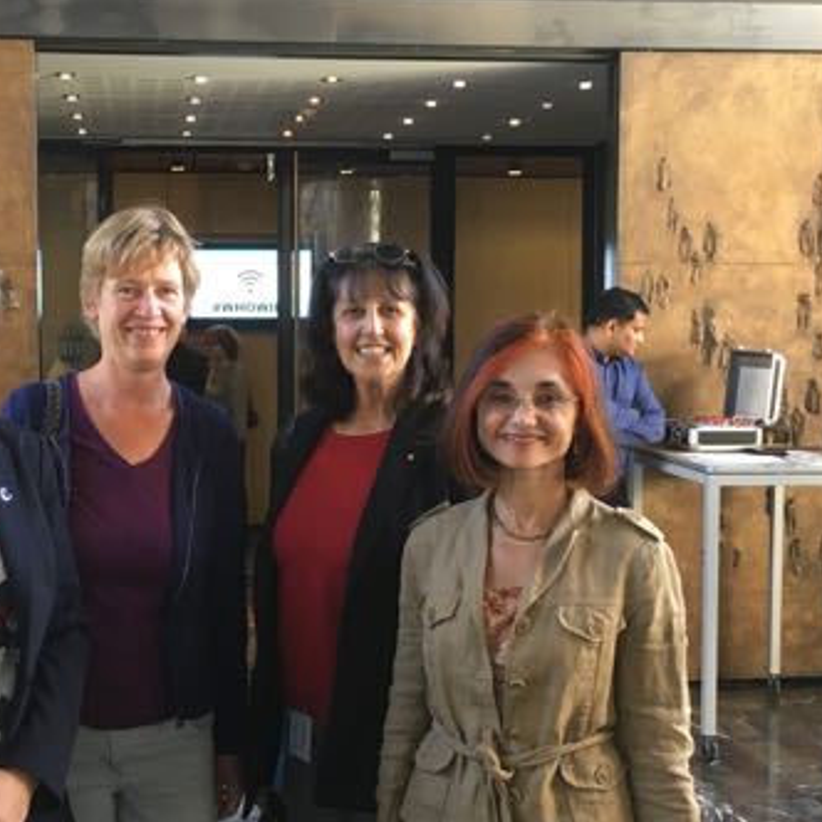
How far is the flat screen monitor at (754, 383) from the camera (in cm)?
550.0
